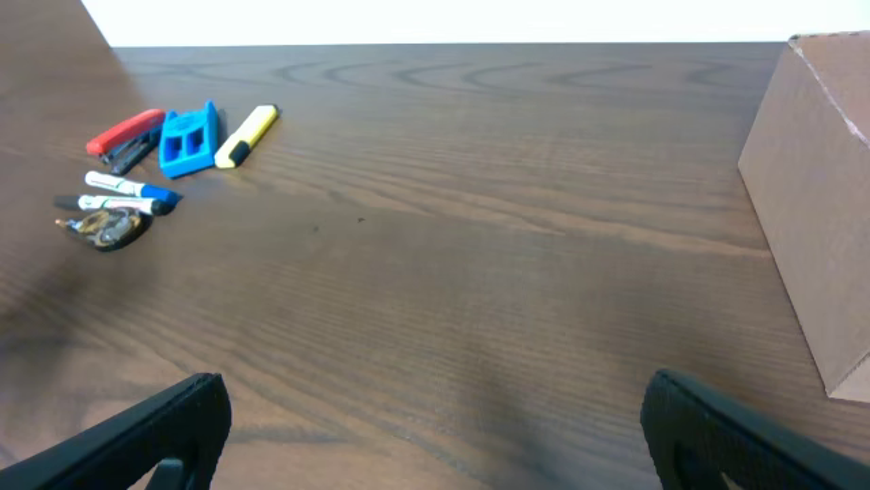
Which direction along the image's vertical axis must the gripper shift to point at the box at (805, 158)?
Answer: up
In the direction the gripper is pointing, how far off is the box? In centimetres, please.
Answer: roughly 16.7cm
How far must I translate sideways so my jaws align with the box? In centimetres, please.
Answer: right: 20.5cm
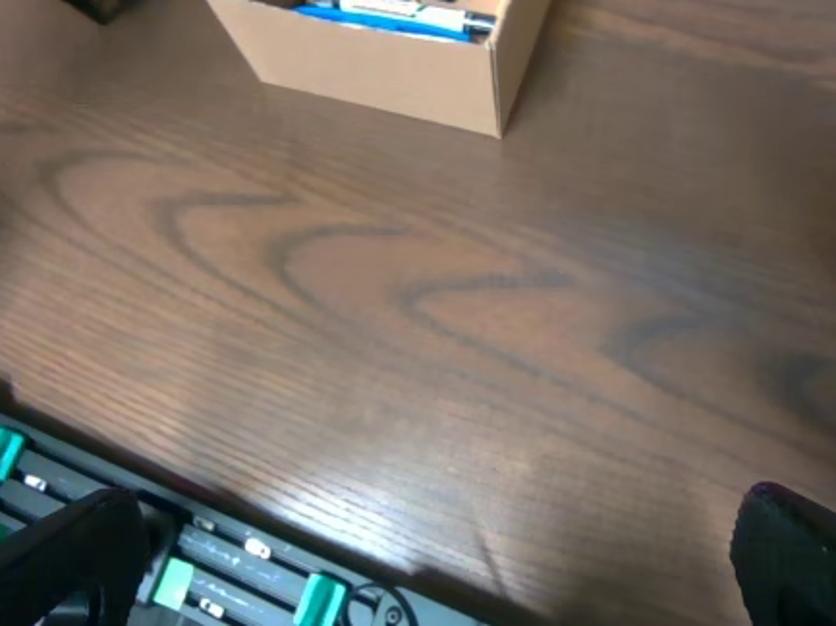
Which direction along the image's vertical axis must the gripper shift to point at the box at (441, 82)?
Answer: up
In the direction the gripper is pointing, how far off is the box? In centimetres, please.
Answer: roughly 33.9cm
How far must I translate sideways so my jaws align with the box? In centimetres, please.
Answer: right: 0.3cm
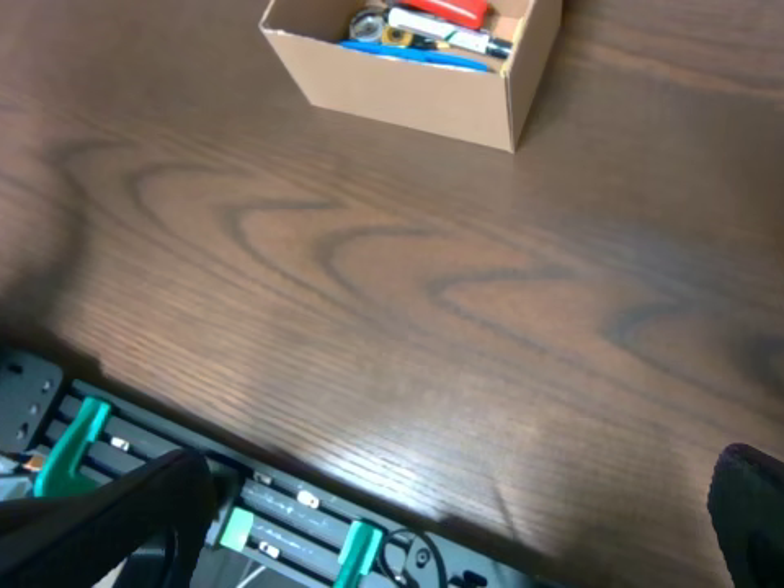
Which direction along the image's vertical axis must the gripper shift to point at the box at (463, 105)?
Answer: up
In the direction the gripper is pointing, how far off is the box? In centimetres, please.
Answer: roughly 33.9cm
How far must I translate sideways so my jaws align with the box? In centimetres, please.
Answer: right: 0.3cm
